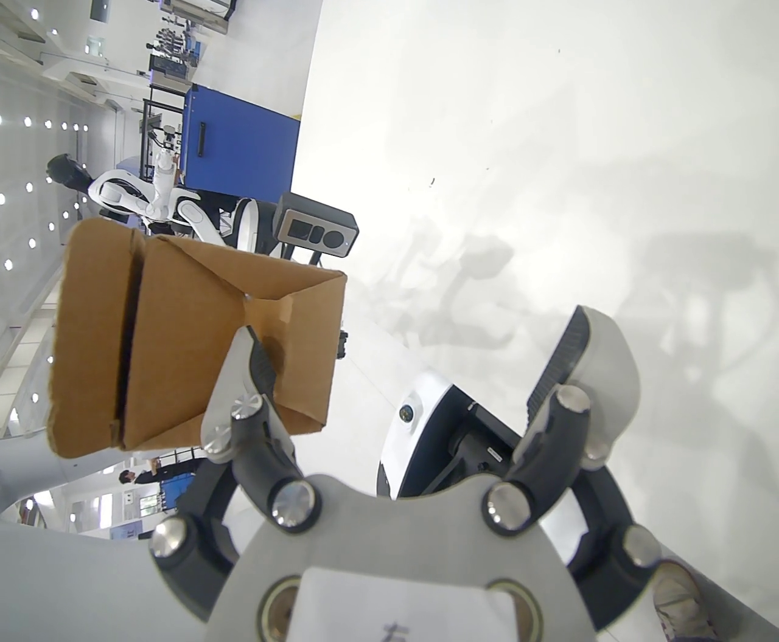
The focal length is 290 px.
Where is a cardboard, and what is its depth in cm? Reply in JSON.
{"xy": [150, 315], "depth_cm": 10.4}
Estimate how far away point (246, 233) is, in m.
2.483
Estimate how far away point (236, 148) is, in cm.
125.0
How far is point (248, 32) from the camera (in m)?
3.696
